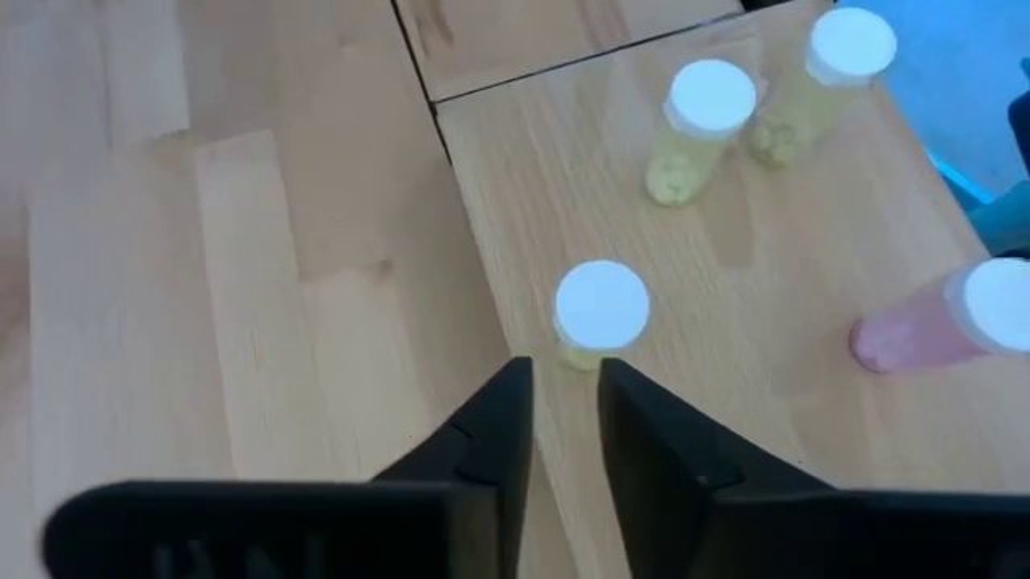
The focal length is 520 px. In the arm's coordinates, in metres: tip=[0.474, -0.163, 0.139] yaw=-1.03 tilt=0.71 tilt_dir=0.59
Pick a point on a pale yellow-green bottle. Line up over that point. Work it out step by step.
Pale yellow-green bottle: at (601, 311)
Going straight down, the gripper lands at: (558, 432)
Error right in the picture ≈ 0.012 m
Error up in the picture ≈ 0.027 m
Picture right, in the arm's axes = (cos(yaw), sin(yaw)) = (cos(-1.03), sin(-1.03)) = (0.515, -0.857)
Picture up, in the arm's axes = (-sin(yaw), cos(yaw)) = (0.857, 0.515)
Move = error right × picture right + error up × picture up = 0.012 × (0.515, -0.857) + 0.027 × (0.857, 0.515) = (0.029, 0.004) m
Goal = tip + move = (0.474, -0.163) + (0.029, 0.004) = (0.503, -0.159) m
Distance to move = √(0.029² + 0.004²) = 0.029 m
Lined up before moving (within 0.02 m)? 0.029 ≥ 0.02, so no
